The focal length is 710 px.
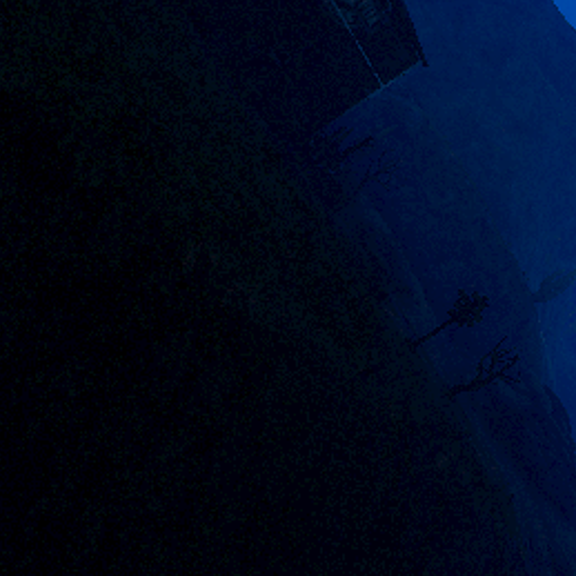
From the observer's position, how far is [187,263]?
1576cm

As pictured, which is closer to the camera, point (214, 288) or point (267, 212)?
point (214, 288)

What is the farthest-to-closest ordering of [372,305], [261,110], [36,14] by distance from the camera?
[261,110] → [372,305] → [36,14]

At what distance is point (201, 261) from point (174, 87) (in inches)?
216

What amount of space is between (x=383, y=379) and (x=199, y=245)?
8.16 metres

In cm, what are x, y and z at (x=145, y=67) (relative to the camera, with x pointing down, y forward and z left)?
(-583, 1833, 370)

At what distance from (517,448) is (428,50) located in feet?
117

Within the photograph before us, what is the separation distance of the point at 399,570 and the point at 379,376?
515 cm

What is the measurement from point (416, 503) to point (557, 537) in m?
16.7

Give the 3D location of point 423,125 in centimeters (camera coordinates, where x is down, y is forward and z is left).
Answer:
(-1171, 4940, -976)

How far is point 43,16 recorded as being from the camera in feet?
49.0

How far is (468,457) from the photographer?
24.5 metres

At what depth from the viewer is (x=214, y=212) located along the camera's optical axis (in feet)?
56.4

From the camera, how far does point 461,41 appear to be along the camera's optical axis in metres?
59.7

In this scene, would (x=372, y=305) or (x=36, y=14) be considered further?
(x=372, y=305)

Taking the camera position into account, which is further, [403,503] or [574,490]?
[574,490]

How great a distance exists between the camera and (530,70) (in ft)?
205

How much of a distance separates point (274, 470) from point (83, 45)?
412 inches

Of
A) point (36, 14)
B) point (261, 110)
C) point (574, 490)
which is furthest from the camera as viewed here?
point (574, 490)

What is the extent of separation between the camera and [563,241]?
67385 millimetres

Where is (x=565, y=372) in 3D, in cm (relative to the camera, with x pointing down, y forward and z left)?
(913, 7969, -3128)

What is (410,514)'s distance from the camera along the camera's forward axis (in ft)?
67.1

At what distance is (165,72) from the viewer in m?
19.2
